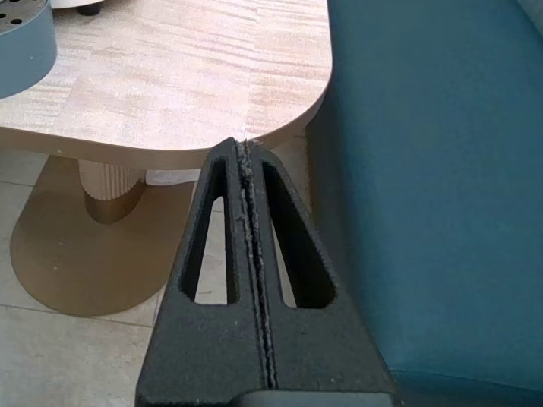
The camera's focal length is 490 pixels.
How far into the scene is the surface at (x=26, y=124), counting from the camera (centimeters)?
30.3 cm
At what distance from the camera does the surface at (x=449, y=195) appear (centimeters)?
78.8 cm
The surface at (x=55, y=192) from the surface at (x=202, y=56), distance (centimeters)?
84.6 cm
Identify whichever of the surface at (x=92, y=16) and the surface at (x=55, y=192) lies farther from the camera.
the surface at (x=55, y=192)
